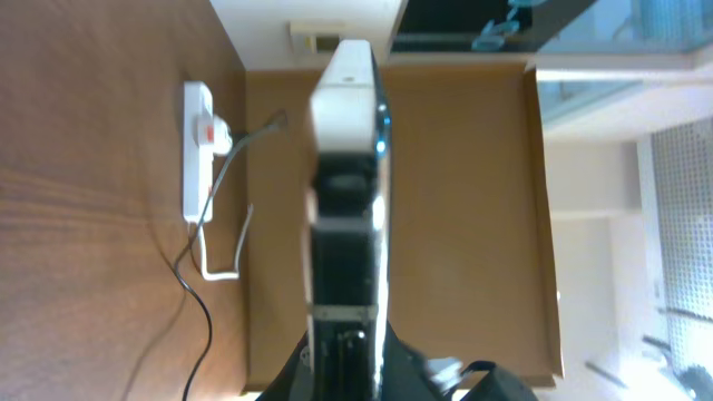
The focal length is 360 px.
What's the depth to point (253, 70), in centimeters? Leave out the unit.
98.9
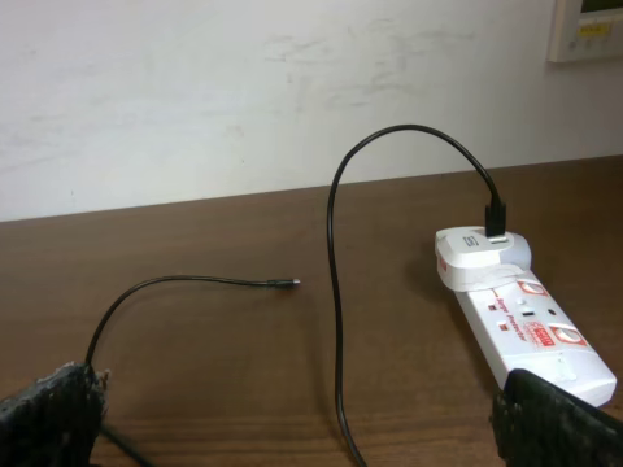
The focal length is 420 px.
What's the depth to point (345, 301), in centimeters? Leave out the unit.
39.0
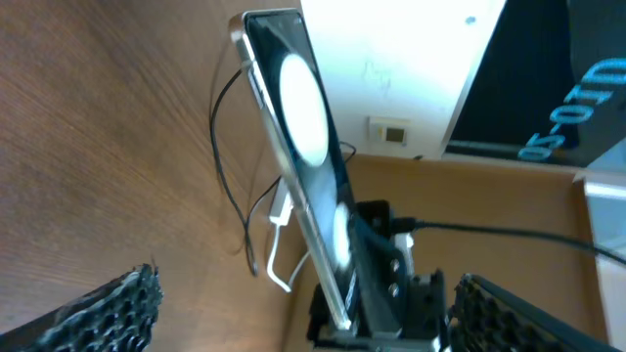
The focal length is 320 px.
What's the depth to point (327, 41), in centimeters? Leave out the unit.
72.7
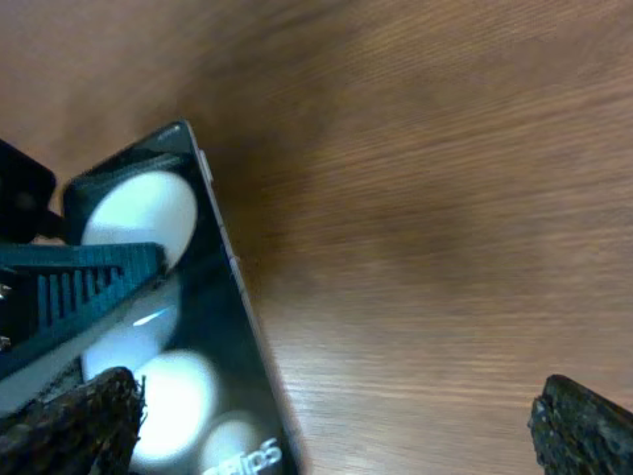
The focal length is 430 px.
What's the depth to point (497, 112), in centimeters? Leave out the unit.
15.5
